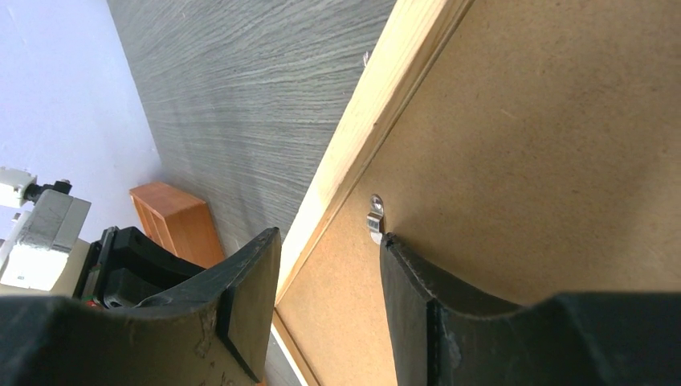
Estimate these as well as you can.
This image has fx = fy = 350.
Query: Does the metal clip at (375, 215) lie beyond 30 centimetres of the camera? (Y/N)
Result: N
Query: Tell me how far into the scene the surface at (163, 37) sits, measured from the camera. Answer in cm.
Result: About 32.5 centimetres
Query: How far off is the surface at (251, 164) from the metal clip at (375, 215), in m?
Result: About 0.141 metres
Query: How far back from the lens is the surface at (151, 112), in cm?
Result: About 46.3 centimetres
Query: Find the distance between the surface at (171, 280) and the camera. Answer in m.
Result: About 0.259 metres
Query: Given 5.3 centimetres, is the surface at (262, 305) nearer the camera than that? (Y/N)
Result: N
